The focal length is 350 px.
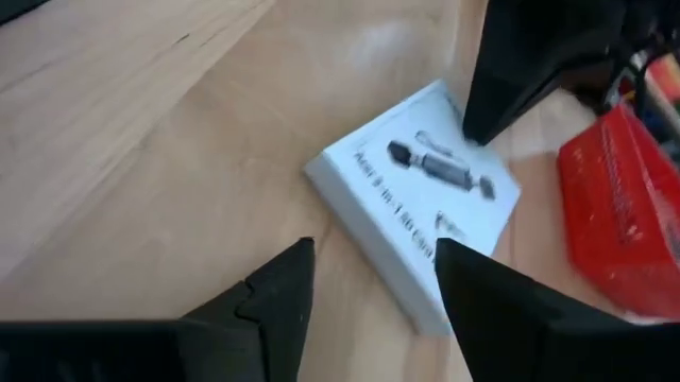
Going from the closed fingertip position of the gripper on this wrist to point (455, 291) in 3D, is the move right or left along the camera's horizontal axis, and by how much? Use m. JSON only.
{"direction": "right", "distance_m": 0.019}

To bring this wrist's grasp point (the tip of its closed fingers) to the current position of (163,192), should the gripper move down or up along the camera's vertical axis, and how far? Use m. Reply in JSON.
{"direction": "up", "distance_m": 0.018}

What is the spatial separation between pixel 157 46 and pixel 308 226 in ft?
0.250

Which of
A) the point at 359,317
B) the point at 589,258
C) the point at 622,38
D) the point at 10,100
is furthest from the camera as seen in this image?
the point at 589,258

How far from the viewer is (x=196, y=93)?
111 mm

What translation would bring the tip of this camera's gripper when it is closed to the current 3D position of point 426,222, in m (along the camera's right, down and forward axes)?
(0.024, -0.006, 0.029)

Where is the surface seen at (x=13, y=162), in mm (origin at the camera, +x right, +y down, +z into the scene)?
(-74, -7, 77)

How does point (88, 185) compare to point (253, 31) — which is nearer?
point (88, 185)

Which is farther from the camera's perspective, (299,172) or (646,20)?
(646,20)

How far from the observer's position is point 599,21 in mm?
148

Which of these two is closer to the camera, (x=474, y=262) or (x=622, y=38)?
(x=474, y=262)

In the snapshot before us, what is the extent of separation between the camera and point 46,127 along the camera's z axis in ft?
0.272

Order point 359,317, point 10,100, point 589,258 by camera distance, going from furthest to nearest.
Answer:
1. point 589,258
2. point 359,317
3. point 10,100

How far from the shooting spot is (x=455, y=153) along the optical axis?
0.571 feet

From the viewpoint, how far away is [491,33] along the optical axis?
0.581ft

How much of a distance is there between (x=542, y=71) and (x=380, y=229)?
0.117 meters

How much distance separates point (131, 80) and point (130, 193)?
0.117 feet

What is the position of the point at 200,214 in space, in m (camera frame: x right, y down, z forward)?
(-0.040, 0.006, 0.098)

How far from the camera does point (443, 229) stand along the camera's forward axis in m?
0.143

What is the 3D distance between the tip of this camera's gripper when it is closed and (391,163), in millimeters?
43

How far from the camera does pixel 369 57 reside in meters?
0.180

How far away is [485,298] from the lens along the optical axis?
74 millimetres

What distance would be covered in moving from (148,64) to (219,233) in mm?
57

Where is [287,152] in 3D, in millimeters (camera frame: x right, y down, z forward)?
(-19, -15, 125)

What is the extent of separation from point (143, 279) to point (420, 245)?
0.299 ft

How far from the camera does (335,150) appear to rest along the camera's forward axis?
0.121m
